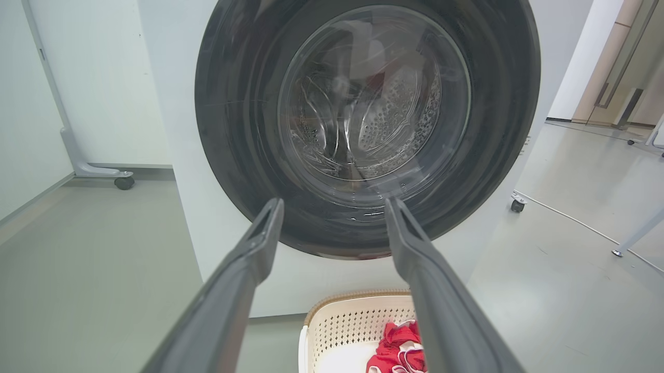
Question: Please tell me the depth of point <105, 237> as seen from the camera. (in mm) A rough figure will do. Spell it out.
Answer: six hundred seventy-eight millimetres

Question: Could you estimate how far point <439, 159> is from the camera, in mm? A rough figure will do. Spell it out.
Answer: four hundred forty millimetres

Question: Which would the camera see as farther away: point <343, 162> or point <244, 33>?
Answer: point <343, 162>

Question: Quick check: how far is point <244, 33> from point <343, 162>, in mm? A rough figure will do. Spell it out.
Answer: two hundred thirty-eight millimetres

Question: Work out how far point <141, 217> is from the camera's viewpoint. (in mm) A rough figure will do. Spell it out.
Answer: seven hundred sixty-eight millimetres

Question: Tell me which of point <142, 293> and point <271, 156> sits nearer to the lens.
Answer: point <271, 156>

